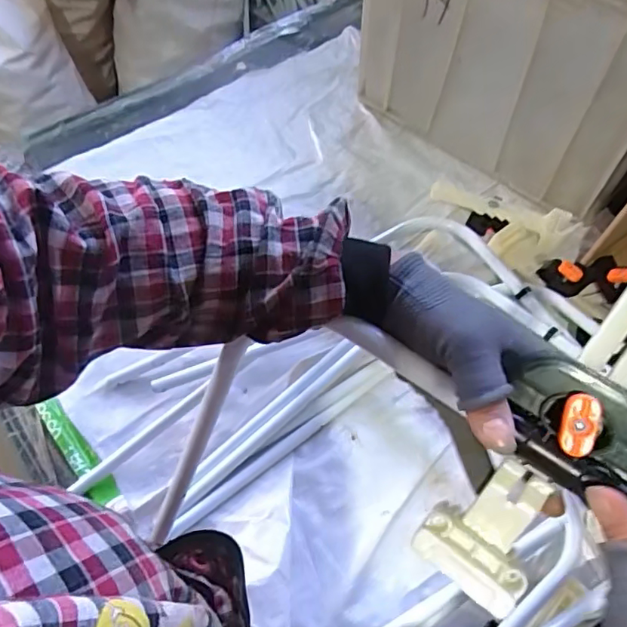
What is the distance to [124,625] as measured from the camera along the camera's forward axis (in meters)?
0.176

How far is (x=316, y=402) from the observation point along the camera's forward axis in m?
0.673

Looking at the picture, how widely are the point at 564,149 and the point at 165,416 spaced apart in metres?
0.702

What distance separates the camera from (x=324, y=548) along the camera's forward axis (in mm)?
603

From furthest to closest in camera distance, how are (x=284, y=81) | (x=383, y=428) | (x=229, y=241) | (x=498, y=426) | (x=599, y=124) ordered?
1. (x=284, y=81)
2. (x=599, y=124)
3. (x=383, y=428)
4. (x=229, y=241)
5. (x=498, y=426)

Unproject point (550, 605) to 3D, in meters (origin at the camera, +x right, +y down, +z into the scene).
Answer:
(0.241, 0.299, 0.551)

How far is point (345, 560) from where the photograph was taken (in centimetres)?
59.4

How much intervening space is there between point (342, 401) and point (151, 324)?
1.370 feet

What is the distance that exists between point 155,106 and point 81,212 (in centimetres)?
85.9

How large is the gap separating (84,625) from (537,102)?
90.9 centimetres

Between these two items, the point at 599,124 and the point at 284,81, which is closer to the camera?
the point at 599,124

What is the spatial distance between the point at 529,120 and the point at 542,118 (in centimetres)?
2.1

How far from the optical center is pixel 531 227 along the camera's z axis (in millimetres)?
850

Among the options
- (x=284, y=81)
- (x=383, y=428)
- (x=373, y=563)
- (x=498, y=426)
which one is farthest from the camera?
(x=284, y=81)

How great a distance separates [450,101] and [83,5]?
1.114 metres

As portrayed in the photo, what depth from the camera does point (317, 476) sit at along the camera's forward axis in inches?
25.60

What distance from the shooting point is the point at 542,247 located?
847 millimetres

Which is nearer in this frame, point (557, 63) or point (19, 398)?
point (19, 398)

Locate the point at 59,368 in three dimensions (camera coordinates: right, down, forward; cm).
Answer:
(-14.5, 3.2, 30.4)

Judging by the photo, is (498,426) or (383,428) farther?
(383,428)

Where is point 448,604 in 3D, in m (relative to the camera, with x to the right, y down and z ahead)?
(0.136, 0.296, 0.542)

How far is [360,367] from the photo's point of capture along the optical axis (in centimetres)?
70.4

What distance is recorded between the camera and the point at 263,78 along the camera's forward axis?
110.1 centimetres
